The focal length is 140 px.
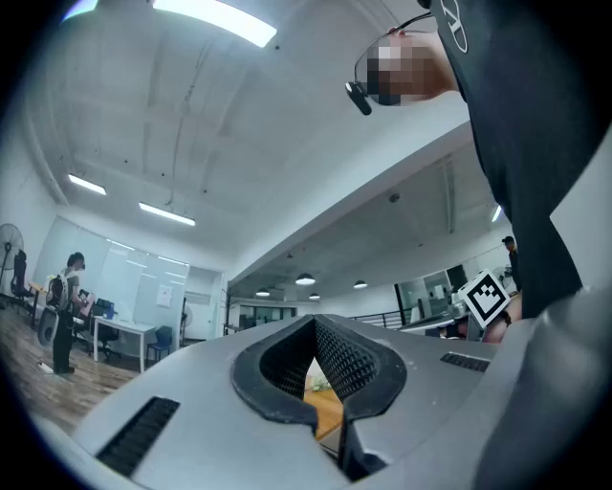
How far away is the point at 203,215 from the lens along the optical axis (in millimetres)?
3545

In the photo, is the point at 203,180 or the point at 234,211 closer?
the point at 203,180

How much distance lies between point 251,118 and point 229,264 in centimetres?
373.7

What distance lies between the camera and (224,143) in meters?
2.099

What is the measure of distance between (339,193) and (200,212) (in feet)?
13.209

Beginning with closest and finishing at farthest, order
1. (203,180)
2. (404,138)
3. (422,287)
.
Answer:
(404,138) < (203,180) < (422,287)

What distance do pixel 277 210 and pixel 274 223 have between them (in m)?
0.253

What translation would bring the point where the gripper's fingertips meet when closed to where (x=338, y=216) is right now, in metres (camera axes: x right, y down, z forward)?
(0.271, -0.359, 1.427)

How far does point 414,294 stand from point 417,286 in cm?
43.2

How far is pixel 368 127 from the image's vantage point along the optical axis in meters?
1.353

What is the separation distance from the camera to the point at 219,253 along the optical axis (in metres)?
3.894

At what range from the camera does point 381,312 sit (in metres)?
6.457

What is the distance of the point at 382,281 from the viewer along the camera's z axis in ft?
22.270

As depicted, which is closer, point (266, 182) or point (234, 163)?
point (234, 163)

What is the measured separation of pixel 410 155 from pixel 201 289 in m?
7.099

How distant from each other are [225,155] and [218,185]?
0.821m

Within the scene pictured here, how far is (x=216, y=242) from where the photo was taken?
3.936m

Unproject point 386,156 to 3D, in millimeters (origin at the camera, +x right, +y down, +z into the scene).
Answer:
(652, -776, 1071)

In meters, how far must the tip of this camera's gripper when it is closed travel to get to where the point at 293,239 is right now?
1.830

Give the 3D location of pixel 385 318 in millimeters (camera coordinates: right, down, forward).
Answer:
(3701, 3698, 6382)

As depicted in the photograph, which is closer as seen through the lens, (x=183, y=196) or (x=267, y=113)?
(x=267, y=113)

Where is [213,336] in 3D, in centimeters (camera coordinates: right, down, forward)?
(-265.3, 246.7, 306.9)

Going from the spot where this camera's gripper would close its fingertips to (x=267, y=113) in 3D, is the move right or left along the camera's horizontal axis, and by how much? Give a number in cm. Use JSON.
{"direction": "left", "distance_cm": 73.2}

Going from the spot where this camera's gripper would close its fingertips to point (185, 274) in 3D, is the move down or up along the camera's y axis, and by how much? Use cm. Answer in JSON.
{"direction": "down", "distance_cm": 70.7}

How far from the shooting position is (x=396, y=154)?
1.006 meters

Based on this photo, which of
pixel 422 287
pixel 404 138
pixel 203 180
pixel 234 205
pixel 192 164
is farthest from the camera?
pixel 422 287

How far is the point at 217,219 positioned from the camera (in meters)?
3.769
